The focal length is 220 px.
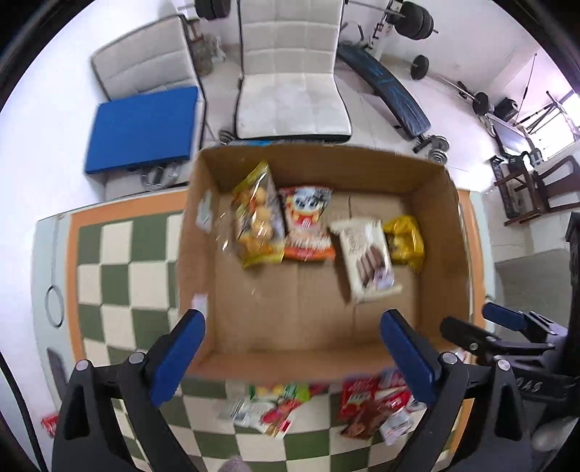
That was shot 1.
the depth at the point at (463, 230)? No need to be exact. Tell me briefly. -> Estimated at 24 cm.
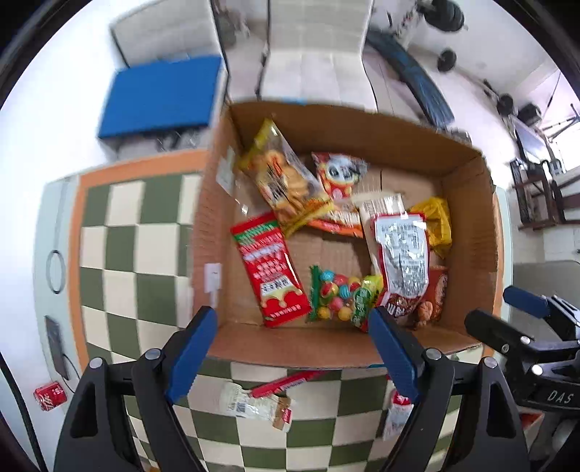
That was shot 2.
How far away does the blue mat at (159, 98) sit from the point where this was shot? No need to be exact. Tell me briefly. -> Maybe 53 cm.
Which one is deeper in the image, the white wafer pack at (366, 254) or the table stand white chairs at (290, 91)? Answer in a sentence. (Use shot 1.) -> The table stand white chairs are farther.
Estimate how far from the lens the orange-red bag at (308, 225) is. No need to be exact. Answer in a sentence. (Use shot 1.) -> Its depth is about 30 cm.
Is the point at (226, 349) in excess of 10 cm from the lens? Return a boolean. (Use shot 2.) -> true
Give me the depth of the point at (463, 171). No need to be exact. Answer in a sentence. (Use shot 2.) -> I'd say 24 cm.
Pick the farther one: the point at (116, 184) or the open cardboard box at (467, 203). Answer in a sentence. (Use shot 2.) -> The point at (116, 184) is deeper.
